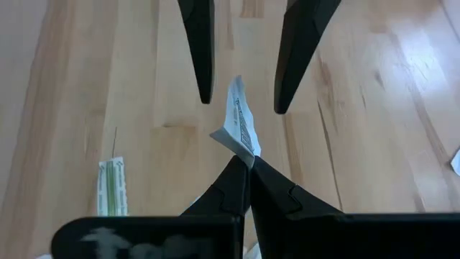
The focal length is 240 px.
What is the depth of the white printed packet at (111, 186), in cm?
20.4
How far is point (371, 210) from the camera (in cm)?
22.0
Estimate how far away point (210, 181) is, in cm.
21.4
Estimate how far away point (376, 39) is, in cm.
29.9
